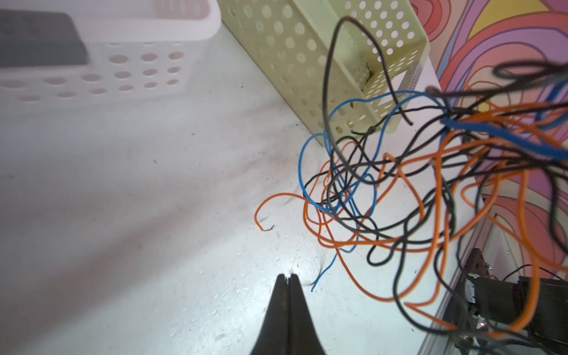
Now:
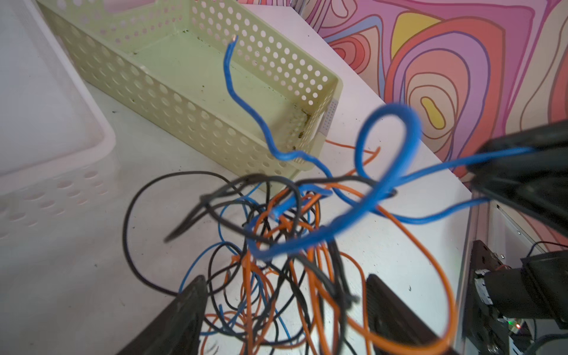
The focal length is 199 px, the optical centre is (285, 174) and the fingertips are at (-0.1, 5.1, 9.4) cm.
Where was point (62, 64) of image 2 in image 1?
out of view
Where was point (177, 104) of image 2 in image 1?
[268, 3]
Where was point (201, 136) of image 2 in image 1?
[277, 55]
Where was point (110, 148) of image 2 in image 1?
[215, 29]
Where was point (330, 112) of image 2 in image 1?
[415, 76]
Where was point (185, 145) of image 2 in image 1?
[251, 61]
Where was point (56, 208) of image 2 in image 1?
[126, 84]
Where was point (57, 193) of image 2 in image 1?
[138, 65]
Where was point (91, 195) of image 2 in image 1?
[161, 82]
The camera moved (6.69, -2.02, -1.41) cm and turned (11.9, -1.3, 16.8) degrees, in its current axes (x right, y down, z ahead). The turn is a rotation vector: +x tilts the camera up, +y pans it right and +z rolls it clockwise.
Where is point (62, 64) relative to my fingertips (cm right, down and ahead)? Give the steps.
In image 1: out of view, so can't triangulate
Depth by eye: about 15.2 cm
Right of the camera: about -17.2 cm
Down from the camera: about -7.8 cm
Offset = (right, down, depth) - fingertips = (-17.2, -7.8, 15.2) - (-0.1, 5.1, 9.4) = (-17.1, -12.9, 5.8) cm
Between the fingers? no
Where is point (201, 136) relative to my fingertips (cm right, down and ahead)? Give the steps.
In image 1: (277, 55)
Lens distortion: small
With the camera's turn undone = (277, 55) rotated by (-11.9, 1.3, -16.8) degrees = (257, 111)
Shift in x = 257 - 201 = 56 px
Pixels from centre = 257 - 285 = -28 px
Depth = (focal length * move right - pixels from centre * move ahead) / shift = (199 * 6.69 - (-28) * (-1.41)) / 56 = (1331.31 - 39.48) / 56 = 1291.83 / 56 = 23.1 cm
Right of the camera: about -9.8 cm
Down from the camera: about -4.1 cm
Offset = (right, down, depth) - fingertips = (-9.8, -4.1, 23.1) - (-0.1, 5.1, 9.4) = (-9.7, -9.2, 13.7) cm
Between the fingers? no
